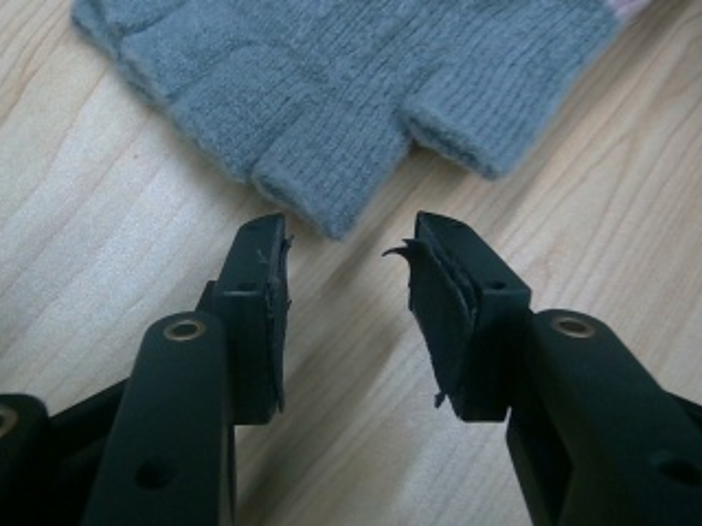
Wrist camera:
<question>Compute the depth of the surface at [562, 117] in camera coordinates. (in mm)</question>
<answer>146 millimeters.</answer>
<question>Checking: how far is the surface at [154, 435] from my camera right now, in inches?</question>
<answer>2.1 inches.</answer>
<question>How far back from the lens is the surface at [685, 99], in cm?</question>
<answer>15.6 centimeters.</answer>
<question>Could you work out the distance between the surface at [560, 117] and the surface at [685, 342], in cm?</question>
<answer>7.1 centimeters.</answer>
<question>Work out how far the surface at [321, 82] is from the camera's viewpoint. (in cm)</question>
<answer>12.4 centimeters.</answer>
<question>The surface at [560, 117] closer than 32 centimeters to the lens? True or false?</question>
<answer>True.</answer>
